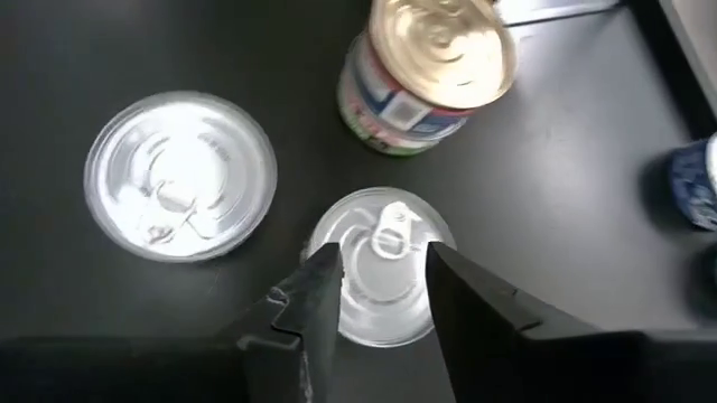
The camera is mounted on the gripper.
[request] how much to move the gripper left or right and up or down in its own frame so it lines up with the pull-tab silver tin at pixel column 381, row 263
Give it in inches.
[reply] 0.1 to the right and 1.9 down
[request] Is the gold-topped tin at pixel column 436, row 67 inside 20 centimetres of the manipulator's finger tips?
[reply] Yes.
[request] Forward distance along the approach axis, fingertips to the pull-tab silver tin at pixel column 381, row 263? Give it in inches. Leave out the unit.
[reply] 3.1
